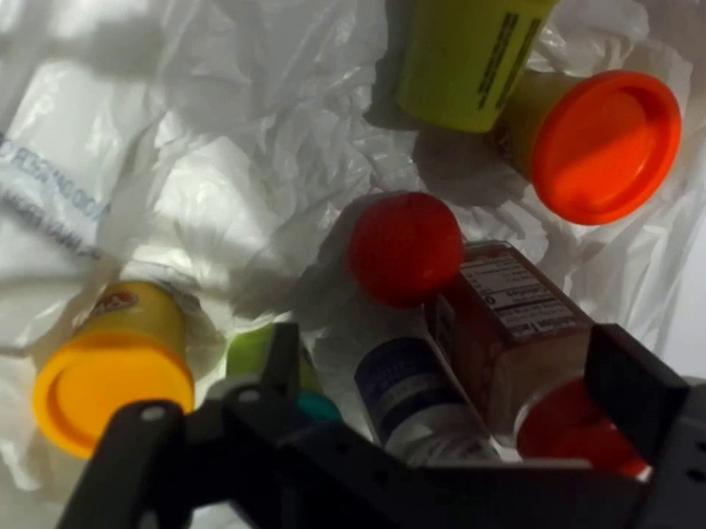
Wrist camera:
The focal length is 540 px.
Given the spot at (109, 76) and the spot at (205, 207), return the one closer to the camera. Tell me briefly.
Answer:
The spot at (109, 76).
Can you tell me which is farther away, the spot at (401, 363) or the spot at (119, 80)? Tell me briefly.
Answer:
Probably the spot at (401, 363).
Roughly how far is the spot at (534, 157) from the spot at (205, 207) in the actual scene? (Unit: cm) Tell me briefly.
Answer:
12.0 centimetres or so.
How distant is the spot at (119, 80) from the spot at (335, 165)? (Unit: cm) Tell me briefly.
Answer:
My estimate is 8.3 centimetres.
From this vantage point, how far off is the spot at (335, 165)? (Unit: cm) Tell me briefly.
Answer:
Approximately 20.7 centimetres.
